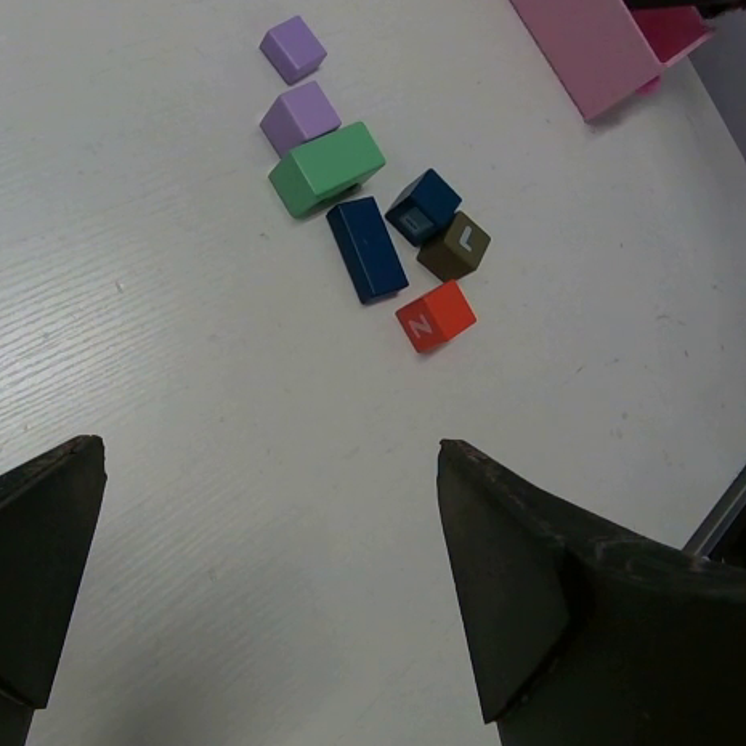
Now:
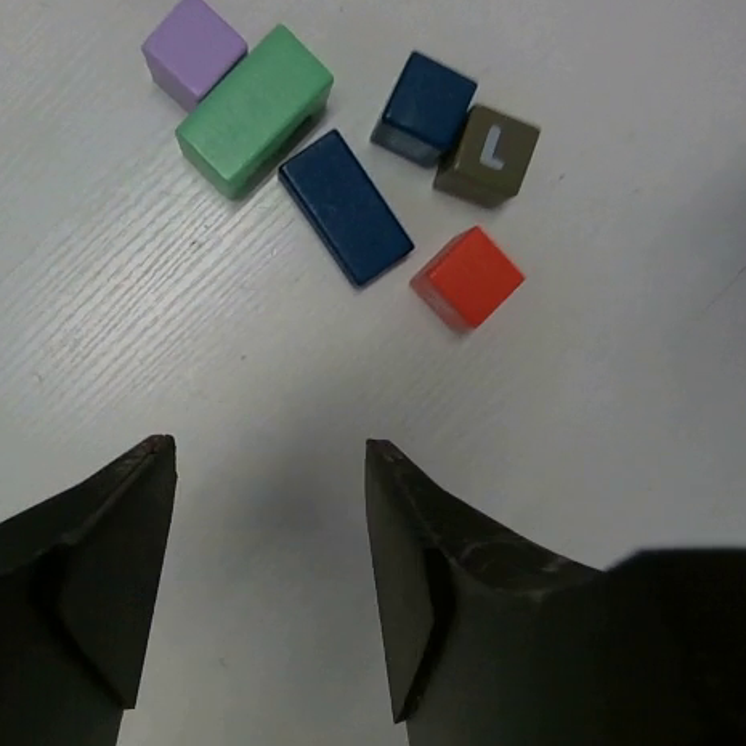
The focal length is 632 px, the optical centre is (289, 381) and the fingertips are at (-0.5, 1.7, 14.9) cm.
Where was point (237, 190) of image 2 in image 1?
[307, 209]
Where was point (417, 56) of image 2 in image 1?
[432, 172]
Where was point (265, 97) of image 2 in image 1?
[344, 156]
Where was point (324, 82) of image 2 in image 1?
[380, 164]
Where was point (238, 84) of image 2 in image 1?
[330, 142]
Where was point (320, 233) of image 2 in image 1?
[351, 257]
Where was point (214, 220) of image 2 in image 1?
[279, 226]
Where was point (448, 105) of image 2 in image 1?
[445, 204]
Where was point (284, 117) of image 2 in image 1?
[353, 173]
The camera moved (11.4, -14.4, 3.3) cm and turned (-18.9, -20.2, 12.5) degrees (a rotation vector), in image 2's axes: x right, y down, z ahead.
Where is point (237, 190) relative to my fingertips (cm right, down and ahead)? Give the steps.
Same point in image 1: (307, 209)
Lens distortion: small
Corrected for the turn = (307, 209) rotated by (18.9, 20.2, -12.5) degrees = (491, -99)
Shift in y = -99 − 190 = -289 px
Pixels from centre = -99 − 381 = -480 px
Depth = (focal length × move down − pixels from centre × move ahead) / shift = (632 × (-14.4) − (-480) × 3.3) / (-289) = (-9100.8 − (-1584)) / (-289) = -7516.8 / (-289) = 26.0 cm
Right of the camera = (x − centre x) × depth / focal length = (237 − 289) × 26.0 / 632 = -2.1 cm
Down from the camera = (y − centre y) × depth / focal length = (190 − 381) × 26.0 / 632 = -7.9 cm
Offset = (right, down, depth) − fingertips = (-2.1, -7.9, 26.0) − (-0.5, 1.7, 14.9) = (-1.6, -9.6, 11.1) cm
Would closing now pinch that exact spot? no
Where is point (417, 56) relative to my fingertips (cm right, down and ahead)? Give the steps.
Same point in image 1: (432, 172)
Lens distortion: small
Corrected for the turn = (432, 172) rotated by (18.9, 20.2, -12.5) degrees = (663, -234)
Shift in y = -234 − 56 = -290 px
Pixels from centre = -234 − 381 = -615 px
Depth = (focal length × move down − pixels from centre × move ahead) / shift = (632 × (-14.4) − (-615) × 3.3) / (-290) = (-9100.8 − (-2029.5)) / (-290) = -7071.3 / (-290) = 24.4 cm
Right of the camera ≈ 5.0 cm
Down from the camera ≈ -12.7 cm
Offset = (right, down, depth) − fingertips = (5.0, -12.7, 24.4) − (-0.5, 1.7, 14.9) = (5.5, -14.4, 9.5) cm
Would closing now pinch that exact spot? no
